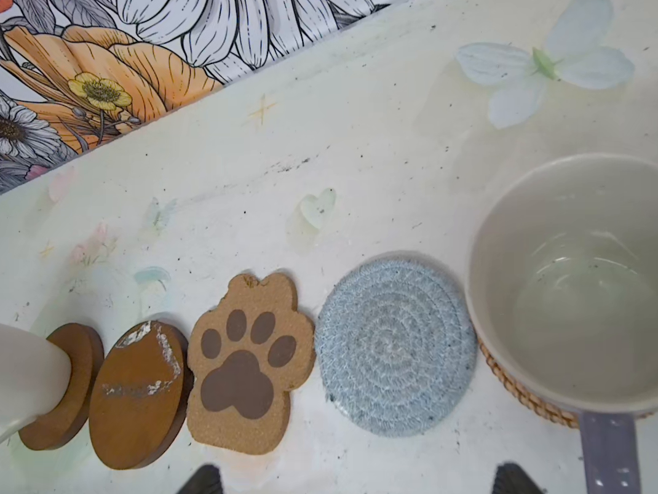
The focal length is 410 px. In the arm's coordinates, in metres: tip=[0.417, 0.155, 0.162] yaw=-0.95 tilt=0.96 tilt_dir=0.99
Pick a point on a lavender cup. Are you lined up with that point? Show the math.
Lavender cup: pixel (609, 281)
Where the gripper would land if lowered vertically: (490, 457)
Gap right in the image: about 0.071 m
Gap up in the image: about 0.078 m
Image right, in the arm's axes = (cos(yaw), sin(yaw)) = (cos(-0.95), sin(-0.95)) = (0.582, -0.813)
Image up, in the arm's axes = (-sin(yaw), cos(yaw)) = (0.813, 0.582)
Move = gap right * image right + gap up * image up = 0.071 * (0.582, -0.813) + 0.078 * (0.813, 0.582) = (0.105, -0.012) m
New position = tip + move = (0.417, 0.155) + (0.105, -0.012) = (0.522, 0.143) m
Distance to move = sqrt(0.105^2 + (-0.012)^2) = 0.106 m
Lined up (within 0.02 m)? 0.106 >= 0.02, so no
